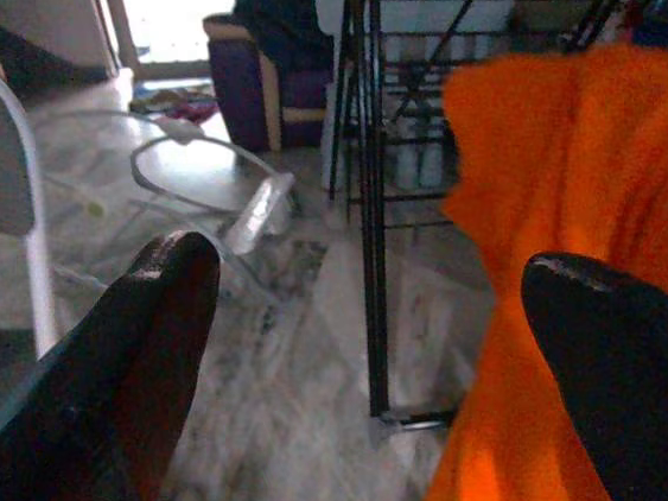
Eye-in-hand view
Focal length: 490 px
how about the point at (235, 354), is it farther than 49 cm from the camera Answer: yes
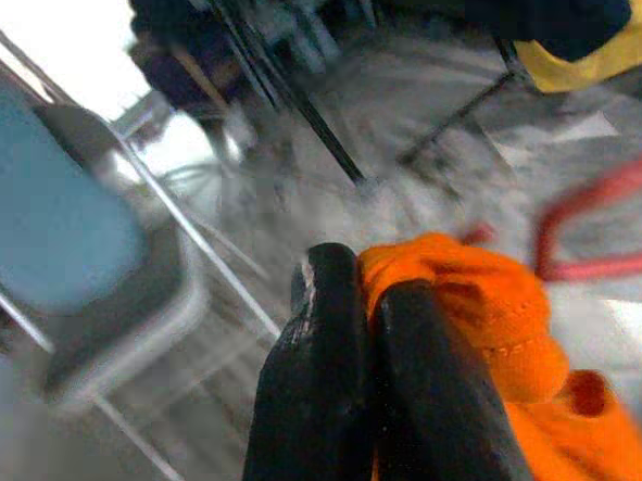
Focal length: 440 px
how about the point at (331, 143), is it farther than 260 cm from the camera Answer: no
